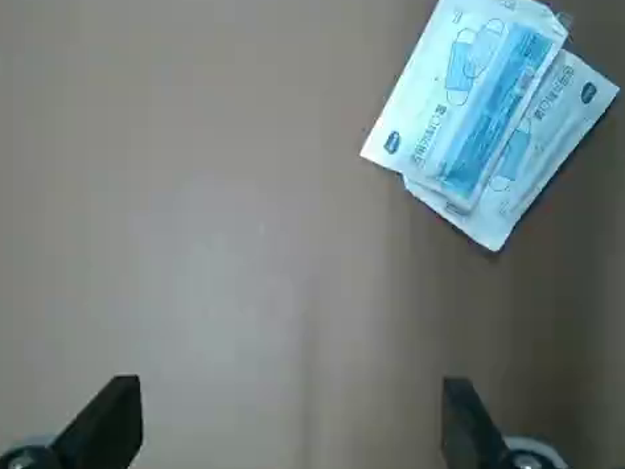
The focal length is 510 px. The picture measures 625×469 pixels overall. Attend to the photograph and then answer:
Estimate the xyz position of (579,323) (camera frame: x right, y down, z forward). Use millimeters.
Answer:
(333, 110, 634)

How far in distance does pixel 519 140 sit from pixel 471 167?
0.066 metres

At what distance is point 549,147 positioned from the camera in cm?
59.6

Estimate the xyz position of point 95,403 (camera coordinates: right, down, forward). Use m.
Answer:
(-0.053, 0.041, 0.126)

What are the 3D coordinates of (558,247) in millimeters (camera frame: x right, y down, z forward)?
(302, 16, 623)

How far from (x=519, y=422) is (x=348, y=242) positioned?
319 mm

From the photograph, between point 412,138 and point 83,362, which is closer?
point 412,138

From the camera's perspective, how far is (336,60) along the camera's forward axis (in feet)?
1.981

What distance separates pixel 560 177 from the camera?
0.613 m

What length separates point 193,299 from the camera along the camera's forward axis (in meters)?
0.642

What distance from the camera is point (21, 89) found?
0.616 m

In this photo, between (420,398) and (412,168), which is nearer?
(412,168)

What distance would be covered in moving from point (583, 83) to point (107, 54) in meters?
0.566

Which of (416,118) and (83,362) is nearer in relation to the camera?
(416,118)

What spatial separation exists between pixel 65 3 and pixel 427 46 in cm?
43.3

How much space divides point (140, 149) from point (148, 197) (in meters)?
0.058

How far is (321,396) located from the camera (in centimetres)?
65.3

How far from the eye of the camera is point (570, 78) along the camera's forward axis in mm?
588

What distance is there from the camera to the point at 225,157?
620 mm

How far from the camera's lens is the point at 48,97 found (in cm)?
61.6

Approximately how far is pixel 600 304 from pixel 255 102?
493mm
